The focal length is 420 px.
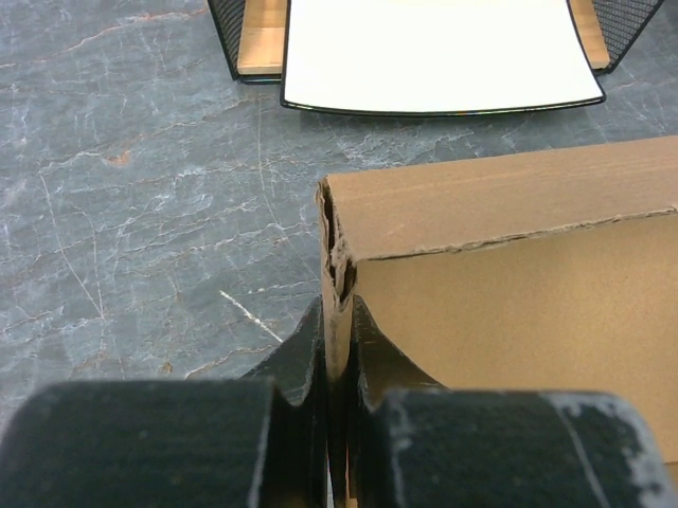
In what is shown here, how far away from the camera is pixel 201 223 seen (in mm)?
284

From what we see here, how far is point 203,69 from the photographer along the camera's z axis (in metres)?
0.337

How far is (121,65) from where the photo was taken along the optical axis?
34.1cm

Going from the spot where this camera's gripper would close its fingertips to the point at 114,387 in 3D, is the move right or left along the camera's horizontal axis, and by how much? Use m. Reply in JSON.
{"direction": "left", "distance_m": 0.018}

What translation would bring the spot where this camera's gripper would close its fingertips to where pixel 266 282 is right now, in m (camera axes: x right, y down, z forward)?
(-0.049, -0.001, 0.118)

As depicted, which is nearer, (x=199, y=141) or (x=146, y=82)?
(x=199, y=141)

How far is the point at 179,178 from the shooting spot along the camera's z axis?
11.75 inches

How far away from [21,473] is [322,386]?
4.9 centimetres

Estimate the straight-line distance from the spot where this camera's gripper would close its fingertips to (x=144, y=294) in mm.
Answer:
173

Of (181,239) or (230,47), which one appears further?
(230,47)

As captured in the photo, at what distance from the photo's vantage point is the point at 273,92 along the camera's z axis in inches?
12.83

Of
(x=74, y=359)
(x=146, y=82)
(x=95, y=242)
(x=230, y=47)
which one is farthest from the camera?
(x=146, y=82)

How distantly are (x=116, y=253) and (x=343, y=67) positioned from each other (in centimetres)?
20.2

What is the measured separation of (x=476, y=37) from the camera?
0.304 m

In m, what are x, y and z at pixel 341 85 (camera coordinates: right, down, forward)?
(-0.002, -0.117, 0.284)

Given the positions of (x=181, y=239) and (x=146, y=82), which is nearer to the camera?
(x=181, y=239)

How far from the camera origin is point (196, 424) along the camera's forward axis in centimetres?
3.2

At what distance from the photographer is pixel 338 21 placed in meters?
0.311

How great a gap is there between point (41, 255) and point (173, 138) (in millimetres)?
121

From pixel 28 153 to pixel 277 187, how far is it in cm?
19.4

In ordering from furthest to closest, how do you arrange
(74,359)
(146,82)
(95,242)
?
1. (146,82)
2. (95,242)
3. (74,359)

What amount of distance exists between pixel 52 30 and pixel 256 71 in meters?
0.199

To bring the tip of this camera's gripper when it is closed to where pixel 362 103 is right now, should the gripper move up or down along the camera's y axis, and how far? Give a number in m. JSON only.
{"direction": "up", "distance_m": 0.120}

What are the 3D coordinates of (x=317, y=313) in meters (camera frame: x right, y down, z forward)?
(-0.008, 0.017, 0.124)

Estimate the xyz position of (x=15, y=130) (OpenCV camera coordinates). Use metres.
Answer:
(-0.256, -0.097, 0.319)

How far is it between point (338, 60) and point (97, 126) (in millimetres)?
192

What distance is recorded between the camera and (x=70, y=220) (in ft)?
0.945
